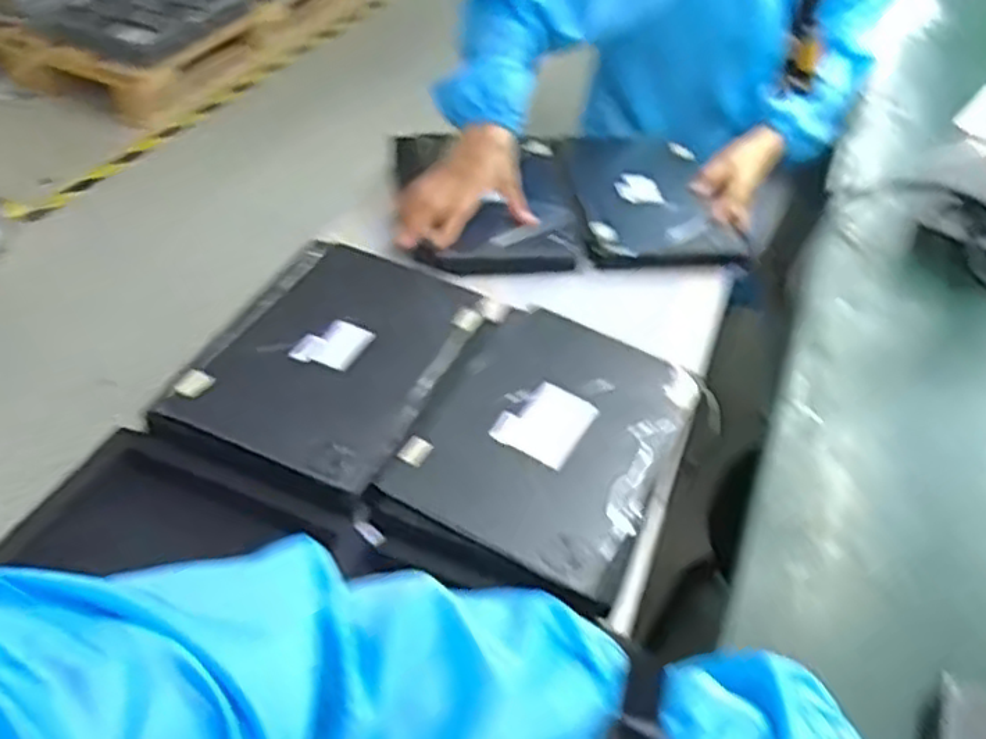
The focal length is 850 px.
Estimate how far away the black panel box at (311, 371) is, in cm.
72.2
